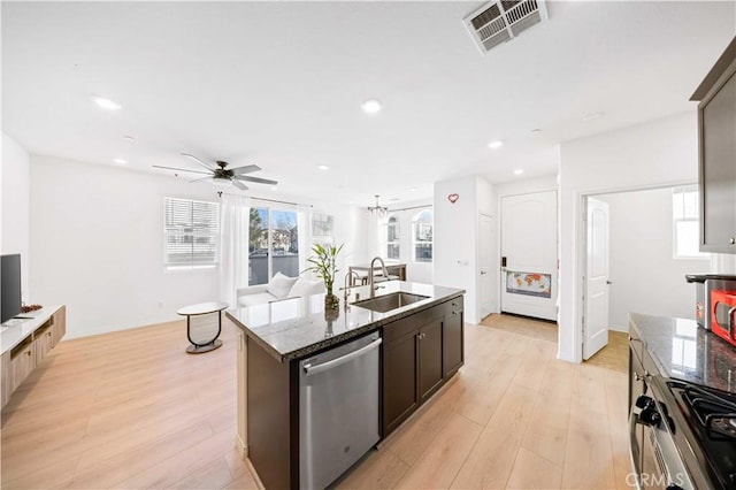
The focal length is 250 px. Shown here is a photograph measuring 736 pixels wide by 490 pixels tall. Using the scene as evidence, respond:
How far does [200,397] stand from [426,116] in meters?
3.41

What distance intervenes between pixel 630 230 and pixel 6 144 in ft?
27.3

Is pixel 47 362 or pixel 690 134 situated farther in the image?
pixel 47 362

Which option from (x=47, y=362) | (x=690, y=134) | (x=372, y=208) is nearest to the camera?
(x=690, y=134)

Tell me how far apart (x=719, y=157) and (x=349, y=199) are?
6.11 meters

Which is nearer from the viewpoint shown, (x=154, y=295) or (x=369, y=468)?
(x=369, y=468)

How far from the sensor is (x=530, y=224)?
185 inches

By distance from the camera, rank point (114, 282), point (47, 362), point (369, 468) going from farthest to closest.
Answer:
1. point (114, 282)
2. point (47, 362)
3. point (369, 468)

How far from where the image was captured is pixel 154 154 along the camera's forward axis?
342 centimetres

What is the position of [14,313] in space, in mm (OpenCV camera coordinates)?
(-3465, 670, 2465)

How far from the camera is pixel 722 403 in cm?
83

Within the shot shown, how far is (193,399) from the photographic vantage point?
2.34 metres

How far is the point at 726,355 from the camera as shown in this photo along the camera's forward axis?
48.6 inches

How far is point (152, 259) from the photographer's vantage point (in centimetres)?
439

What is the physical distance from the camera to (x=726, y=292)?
1394mm

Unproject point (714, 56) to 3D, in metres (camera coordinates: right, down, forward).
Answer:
(2.23, -1.21, 1.62)

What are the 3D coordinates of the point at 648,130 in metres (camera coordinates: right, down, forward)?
(2.79, -1.14, 2.50)

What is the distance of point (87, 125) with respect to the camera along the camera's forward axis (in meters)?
2.60

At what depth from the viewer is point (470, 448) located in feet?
5.88

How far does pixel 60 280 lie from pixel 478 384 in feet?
19.0

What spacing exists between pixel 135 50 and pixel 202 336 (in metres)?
3.52

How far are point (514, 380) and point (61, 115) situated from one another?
522 centimetres

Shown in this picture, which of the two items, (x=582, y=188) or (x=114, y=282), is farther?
(x=114, y=282)
